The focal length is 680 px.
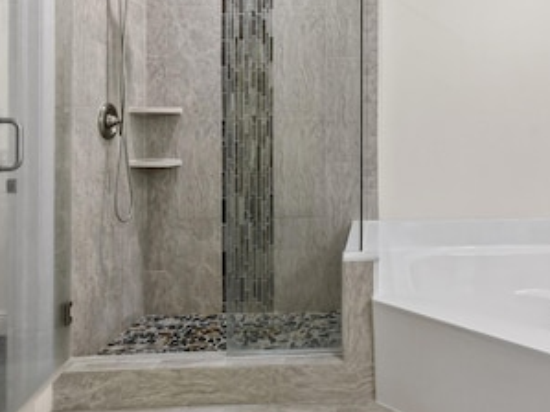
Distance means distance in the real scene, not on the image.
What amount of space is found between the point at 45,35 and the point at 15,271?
0.88 m

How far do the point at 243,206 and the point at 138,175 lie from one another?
39.5 inches

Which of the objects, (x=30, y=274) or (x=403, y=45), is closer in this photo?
(x=30, y=274)

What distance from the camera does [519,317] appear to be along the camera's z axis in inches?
128

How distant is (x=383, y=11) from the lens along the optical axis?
355cm

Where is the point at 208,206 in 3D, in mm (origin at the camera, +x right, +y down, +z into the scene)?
(-351, -2, 3866)

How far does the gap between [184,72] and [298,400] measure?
1850 millimetres

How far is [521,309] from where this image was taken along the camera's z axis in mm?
3271

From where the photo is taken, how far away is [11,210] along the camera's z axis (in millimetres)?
2568

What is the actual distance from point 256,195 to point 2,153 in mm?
971

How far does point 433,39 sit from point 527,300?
1458 millimetres

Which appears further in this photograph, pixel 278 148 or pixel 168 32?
pixel 168 32

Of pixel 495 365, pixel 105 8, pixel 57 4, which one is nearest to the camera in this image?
pixel 495 365

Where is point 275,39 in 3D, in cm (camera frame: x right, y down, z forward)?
(0, -71, 289)

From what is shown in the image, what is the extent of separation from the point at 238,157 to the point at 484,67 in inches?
59.1

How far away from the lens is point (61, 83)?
2.87 m

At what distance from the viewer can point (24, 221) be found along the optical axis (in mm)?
2655

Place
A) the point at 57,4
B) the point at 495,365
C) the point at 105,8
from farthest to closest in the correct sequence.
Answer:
the point at 105,8
the point at 57,4
the point at 495,365

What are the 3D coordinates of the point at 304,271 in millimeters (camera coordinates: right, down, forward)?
(135, 278, 2977)

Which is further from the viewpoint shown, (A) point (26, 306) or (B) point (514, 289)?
(B) point (514, 289)

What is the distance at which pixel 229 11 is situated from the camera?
3025 millimetres

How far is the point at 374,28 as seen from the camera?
3564 millimetres

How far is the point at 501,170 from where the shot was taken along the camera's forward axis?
11.7 ft
